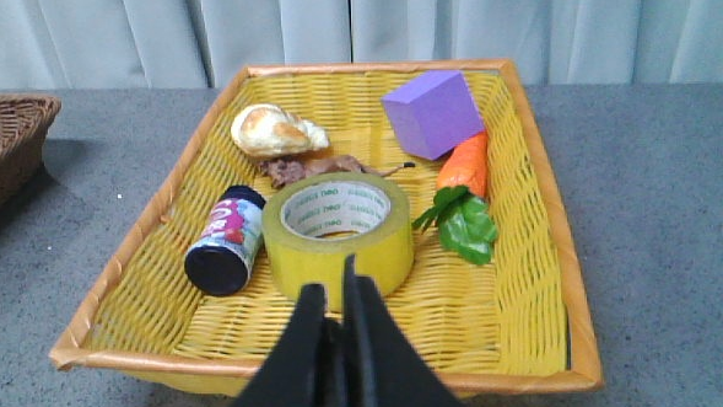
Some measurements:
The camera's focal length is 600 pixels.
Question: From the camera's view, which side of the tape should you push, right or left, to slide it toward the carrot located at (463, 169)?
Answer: left

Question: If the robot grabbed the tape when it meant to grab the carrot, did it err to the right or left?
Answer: left

